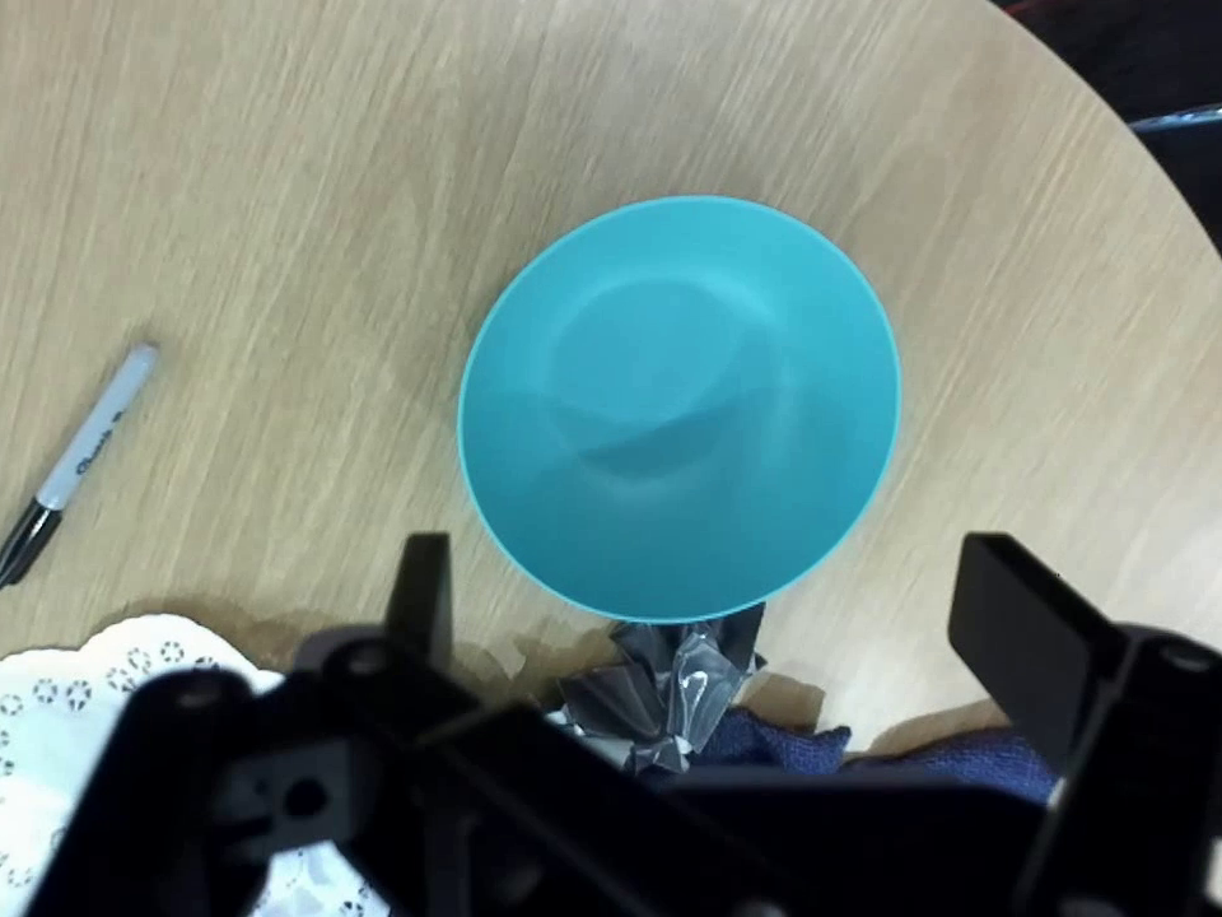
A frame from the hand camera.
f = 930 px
(1) Width across the turquoise bowl, please. Answer in mm. Number only.
Solution: 178
(2) If I'm looking through this camera, how far away is the crumpled wrapper in mm? Number only.
Solution: 453
(3) If I'm looking through this camera, how far away is the turquoise bowl in mm? Number only.
Solution: 434
(4) What distance is there between the crumpled wrapper located at (670, 688) and the turquoise bowl located at (681, 408) in mm? Number only.
Solution: 136
